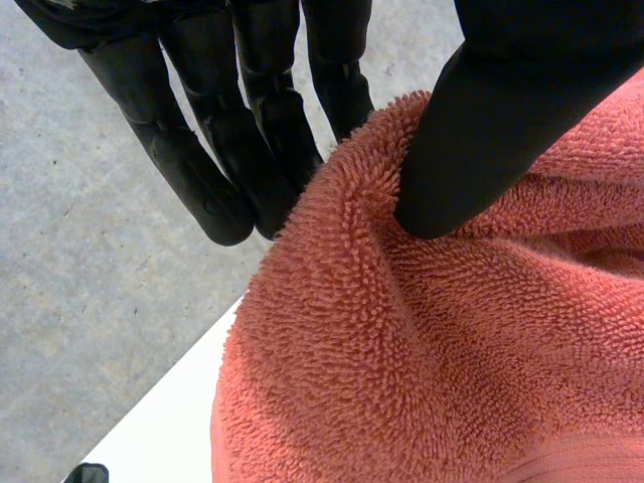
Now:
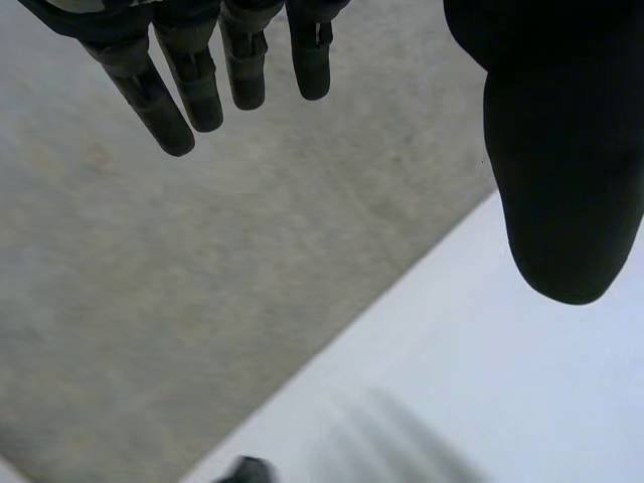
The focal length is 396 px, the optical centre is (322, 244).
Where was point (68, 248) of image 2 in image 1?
out of view
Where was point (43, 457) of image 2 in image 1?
out of view
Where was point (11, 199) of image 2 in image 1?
out of view
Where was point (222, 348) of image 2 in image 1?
[86, 353]
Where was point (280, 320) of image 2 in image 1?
[148, 318]
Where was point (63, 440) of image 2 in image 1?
out of view
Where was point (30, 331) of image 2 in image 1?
out of view
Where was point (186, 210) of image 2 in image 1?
[28, 216]
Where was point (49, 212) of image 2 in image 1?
out of view
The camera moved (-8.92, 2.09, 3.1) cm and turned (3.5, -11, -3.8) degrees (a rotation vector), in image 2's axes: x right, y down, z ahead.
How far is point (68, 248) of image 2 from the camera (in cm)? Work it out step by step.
Match in image 1: out of view, so can't triangulate
Depth ≈ 50.6 cm
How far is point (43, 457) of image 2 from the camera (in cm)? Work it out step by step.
Match in image 1: out of view, so can't triangulate
Depth ≈ 50.5 cm
